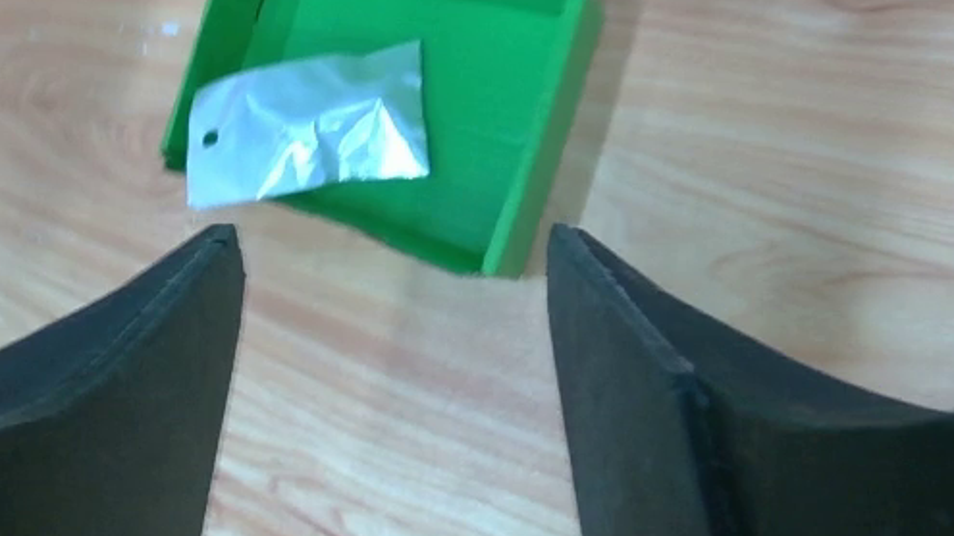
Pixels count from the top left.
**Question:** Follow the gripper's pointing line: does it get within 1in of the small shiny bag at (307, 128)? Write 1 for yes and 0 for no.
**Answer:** 0

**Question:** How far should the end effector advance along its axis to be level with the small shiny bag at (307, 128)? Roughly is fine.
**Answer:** roughly 3in

